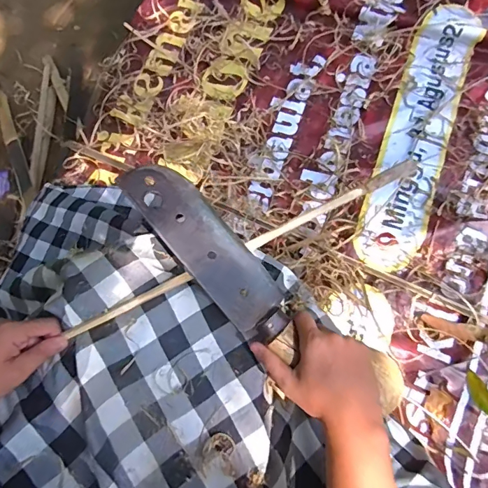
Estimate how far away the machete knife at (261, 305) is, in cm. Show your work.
Edges: (120, 177), (391, 411)
Real size across the line of sight ≈ 38.2 cm
Size in pixels = sqrt((391 - 120)^2 + (411 - 177)^2) = 358 px
Focal length ≈ 430 px
Depth = focal length * real size / size in pixels = 430 * 38.2 / 358 = 45.9 cm
